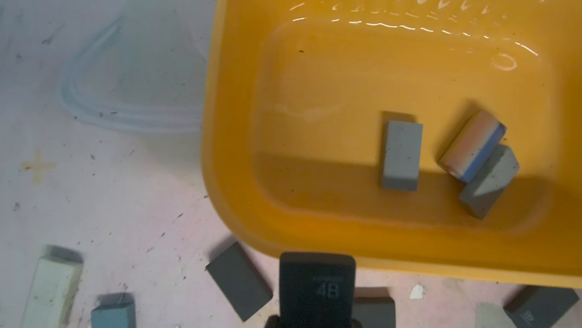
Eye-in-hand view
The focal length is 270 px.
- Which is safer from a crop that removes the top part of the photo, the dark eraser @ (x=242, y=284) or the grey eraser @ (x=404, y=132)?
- the dark eraser
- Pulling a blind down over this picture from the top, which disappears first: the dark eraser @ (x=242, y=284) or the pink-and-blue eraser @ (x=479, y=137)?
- the pink-and-blue eraser
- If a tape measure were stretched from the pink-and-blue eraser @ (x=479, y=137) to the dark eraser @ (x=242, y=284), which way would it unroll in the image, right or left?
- left
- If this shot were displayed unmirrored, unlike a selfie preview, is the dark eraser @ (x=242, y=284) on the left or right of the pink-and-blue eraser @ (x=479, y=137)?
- left
